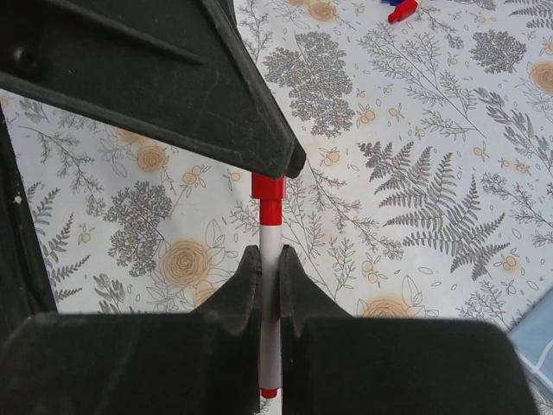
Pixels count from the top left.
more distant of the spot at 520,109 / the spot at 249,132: the spot at 520,109
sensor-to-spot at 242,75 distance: 90 millimeters
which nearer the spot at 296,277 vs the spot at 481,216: the spot at 296,277
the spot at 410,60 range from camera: 356 millimeters
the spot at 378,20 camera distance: 373 millimeters
